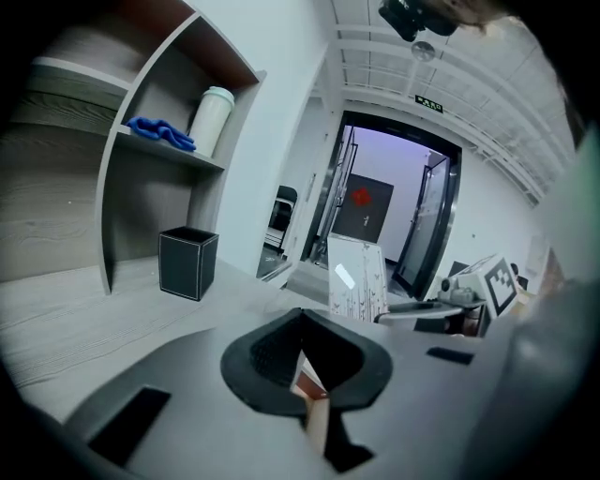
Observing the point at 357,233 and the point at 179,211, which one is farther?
the point at 357,233

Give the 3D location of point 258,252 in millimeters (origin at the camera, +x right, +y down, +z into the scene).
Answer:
(-248, 79, 862)

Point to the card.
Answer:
(359, 277)

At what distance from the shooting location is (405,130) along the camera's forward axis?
146.7cm

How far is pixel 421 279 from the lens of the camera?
157.5cm

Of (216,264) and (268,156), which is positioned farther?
(268,156)

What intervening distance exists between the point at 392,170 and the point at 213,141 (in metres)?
4.517

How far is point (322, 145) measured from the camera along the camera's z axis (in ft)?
4.950

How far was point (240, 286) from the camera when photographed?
1.067 ft

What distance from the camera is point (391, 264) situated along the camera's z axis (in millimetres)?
3633

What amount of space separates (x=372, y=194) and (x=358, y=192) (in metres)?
0.413

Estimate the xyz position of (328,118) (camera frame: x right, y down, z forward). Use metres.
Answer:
(0.385, -1.536, 1.438)

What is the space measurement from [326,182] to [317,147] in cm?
45.8

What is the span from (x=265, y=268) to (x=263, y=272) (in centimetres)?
10.8

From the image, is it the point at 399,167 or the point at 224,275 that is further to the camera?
the point at 399,167

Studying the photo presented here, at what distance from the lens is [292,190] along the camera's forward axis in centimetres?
191.6

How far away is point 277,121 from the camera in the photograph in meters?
0.567

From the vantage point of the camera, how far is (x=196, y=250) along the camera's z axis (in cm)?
20.2
